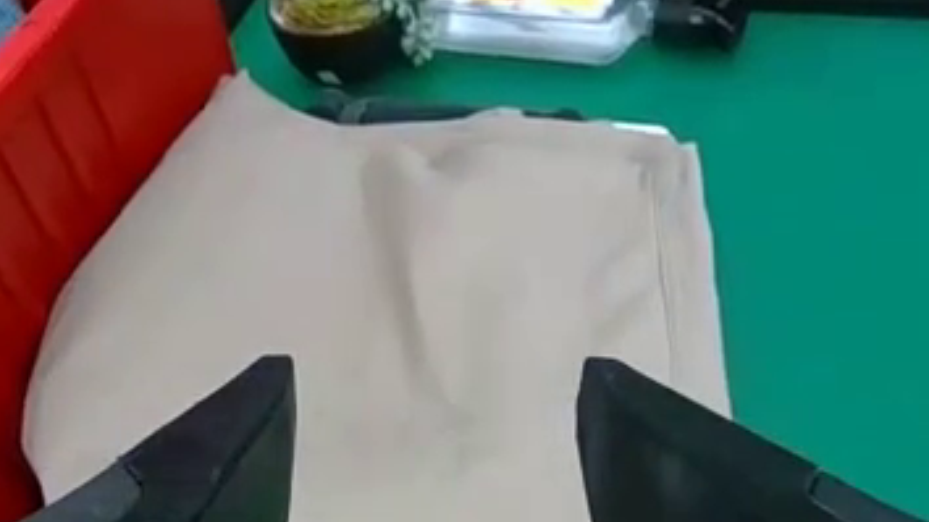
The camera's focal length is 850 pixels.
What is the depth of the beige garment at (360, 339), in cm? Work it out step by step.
Actual size ≈ 29.0 cm
Edge pixels: (59, 300), (722, 387)
Size in the image = √((722 − 59)² + (387 − 300)²) = 669 px
Depth = focal length × actual size / size in the image = 850 × 29.0 / 669 = 36.8 cm
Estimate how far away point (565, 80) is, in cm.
58.8
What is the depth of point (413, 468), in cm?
32.3
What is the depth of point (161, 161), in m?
0.462
